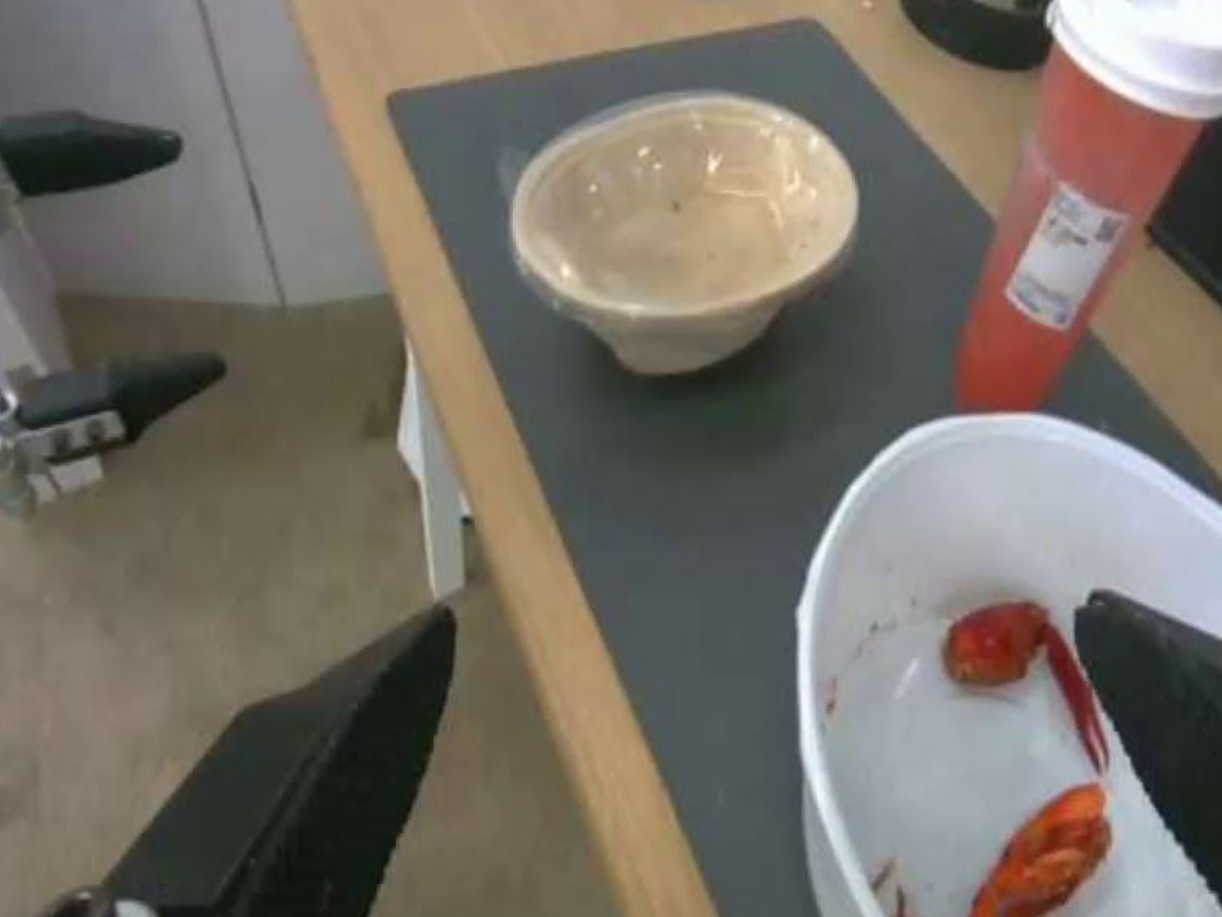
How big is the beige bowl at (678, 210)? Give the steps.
Physical size ≈ 14.9 cm
Edge pixels: (598, 118), (773, 318)
Apparent size = √((773 - 598)² + (318 - 118)²) = 266 px
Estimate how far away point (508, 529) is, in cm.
40.8
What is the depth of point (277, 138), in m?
1.355
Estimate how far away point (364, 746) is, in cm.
9.4
